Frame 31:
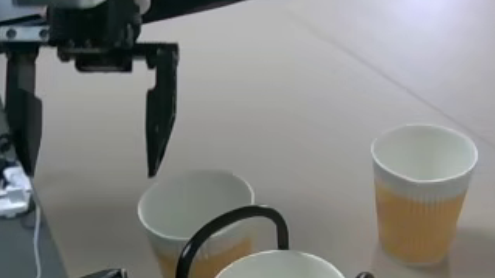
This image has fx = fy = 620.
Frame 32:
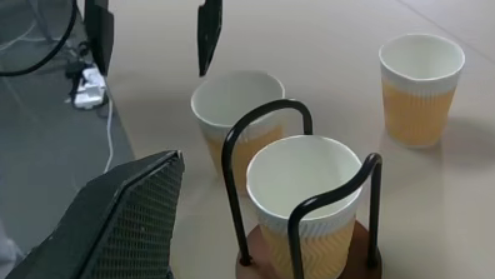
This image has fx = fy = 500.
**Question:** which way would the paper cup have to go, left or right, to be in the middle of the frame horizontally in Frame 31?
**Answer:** Left

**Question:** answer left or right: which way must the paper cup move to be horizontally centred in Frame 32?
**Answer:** Left

